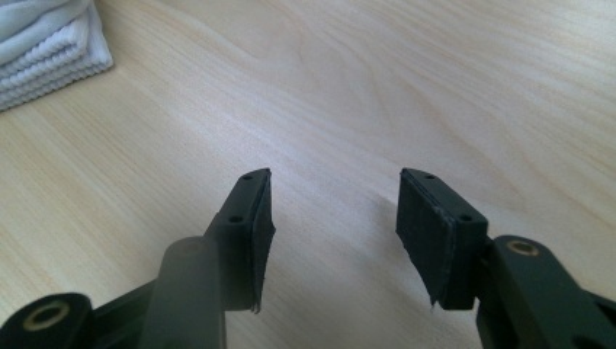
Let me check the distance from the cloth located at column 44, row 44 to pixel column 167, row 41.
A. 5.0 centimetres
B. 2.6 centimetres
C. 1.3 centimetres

A.

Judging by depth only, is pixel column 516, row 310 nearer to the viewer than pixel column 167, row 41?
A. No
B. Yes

B.

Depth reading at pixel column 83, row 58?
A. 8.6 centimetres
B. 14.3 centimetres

B.

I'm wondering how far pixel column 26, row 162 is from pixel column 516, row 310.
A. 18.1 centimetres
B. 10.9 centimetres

A.

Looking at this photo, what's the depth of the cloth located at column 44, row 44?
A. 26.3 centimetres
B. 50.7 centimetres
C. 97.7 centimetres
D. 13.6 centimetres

D.

